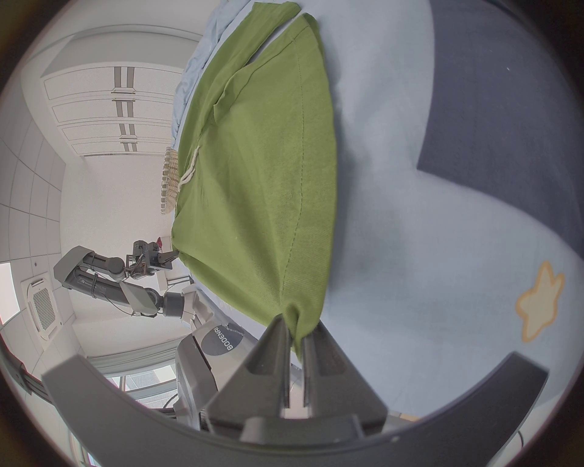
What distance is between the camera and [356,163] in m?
0.079

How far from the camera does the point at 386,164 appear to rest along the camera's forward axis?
0.066m

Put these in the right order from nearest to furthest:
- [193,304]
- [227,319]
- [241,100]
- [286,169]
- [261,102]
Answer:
[286,169] → [261,102] → [241,100] → [227,319] → [193,304]

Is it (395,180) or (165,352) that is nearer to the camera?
(395,180)

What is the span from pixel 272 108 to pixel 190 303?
0.525 m

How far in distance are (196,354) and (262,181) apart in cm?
29.0

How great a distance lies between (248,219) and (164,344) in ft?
12.430

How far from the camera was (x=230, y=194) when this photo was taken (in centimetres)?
16.1

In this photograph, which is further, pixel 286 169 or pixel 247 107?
pixel 247 107

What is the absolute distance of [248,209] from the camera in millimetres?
146

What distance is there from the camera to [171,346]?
2168 millimetres

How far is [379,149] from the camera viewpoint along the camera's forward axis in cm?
6.7

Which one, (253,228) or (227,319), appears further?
(227,319)

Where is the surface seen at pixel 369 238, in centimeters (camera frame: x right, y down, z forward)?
(4.3, 0.2, 8.1)

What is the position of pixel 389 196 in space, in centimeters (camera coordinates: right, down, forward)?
(4.8, -1.9, 6.8)

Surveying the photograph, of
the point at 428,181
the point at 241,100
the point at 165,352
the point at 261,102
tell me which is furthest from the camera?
the point at 165,352

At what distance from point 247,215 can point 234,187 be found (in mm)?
39

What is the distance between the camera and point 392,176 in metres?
0.065

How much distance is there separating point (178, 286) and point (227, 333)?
353.7 cm

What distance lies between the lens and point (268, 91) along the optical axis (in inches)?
4.61

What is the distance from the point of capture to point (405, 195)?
62 millimetres

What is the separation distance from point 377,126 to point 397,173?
2.7 cm

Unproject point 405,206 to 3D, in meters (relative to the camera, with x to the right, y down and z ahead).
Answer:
(0.053, -0.013, 0.064)
